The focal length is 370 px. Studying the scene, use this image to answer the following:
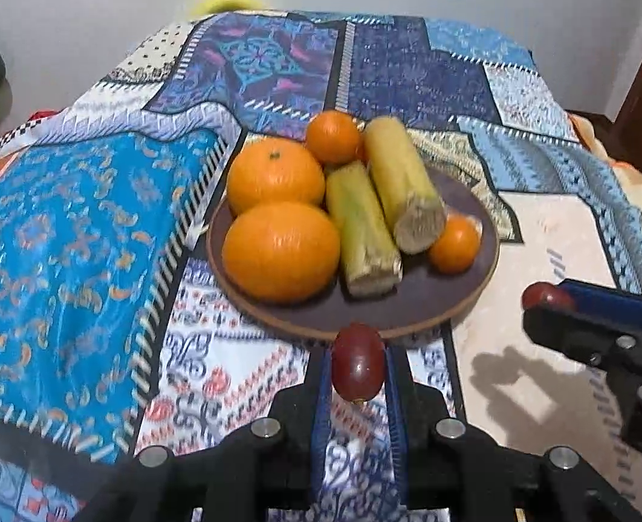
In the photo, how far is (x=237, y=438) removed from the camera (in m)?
0.077

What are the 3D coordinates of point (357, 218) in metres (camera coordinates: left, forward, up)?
(-0.021, 0.212, 0.024)

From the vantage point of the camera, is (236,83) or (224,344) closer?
(224,344)

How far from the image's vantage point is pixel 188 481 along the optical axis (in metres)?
0.065

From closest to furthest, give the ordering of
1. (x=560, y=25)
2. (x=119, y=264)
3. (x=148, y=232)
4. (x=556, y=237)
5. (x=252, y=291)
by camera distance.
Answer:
(x=252, y=291) → (x=119, y=264) → (x=148, y=232) → (x=556, y=237) → (x=560, y=25)

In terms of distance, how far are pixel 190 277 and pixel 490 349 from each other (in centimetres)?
19.2

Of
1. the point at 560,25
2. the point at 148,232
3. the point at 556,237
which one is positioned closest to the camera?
the point at 148,232

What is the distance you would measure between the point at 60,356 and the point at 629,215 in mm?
494

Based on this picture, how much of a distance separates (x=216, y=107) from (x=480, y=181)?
0.255 metres

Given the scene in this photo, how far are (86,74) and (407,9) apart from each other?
119.9 centimetres

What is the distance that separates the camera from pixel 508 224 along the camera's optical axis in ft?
0.877

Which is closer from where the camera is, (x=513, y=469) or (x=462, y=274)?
(x=513, y=469)

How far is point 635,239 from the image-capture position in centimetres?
26.7

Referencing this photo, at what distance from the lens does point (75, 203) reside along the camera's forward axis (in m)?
0.222

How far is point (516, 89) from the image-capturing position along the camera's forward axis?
1.439ft

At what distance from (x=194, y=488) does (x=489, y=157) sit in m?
0.379

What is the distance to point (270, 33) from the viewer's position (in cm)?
44.1

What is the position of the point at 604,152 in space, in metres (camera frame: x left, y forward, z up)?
(-0.463, 0.463, 0.183)

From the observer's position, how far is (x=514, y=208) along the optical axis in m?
0.285

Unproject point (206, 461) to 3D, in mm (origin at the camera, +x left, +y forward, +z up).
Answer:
(26, 70, -43)

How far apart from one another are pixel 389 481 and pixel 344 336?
87 millimetres

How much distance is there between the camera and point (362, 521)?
0.465ft

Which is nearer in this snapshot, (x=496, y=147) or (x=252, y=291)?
(x=252, y=291)
